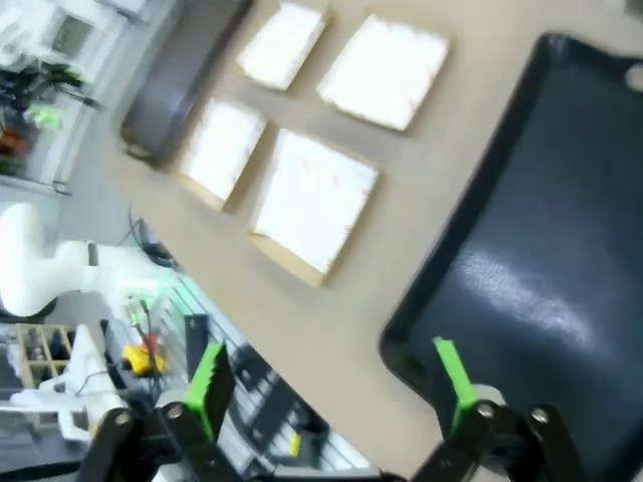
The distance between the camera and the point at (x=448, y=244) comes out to 32 centimeters.
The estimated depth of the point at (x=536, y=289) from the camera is 29 centimeters.
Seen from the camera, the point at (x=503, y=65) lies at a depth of 32 centimeters.
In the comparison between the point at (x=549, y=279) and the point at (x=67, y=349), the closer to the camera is the point at (x=549, y=279).
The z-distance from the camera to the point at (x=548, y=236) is 28 centimeters.
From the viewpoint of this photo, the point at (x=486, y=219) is 32 centimeters away.
